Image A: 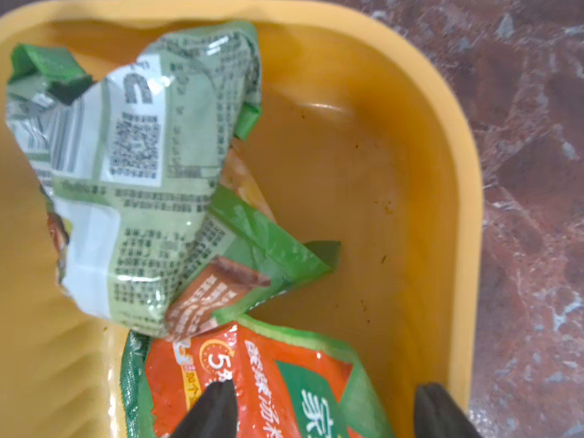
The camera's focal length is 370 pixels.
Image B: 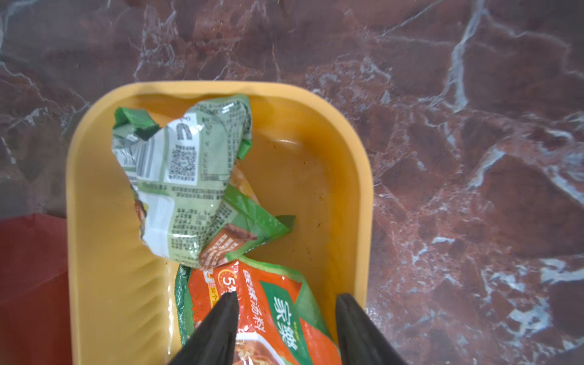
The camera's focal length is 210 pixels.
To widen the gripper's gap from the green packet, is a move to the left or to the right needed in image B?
Right.
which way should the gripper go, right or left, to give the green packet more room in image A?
Right.
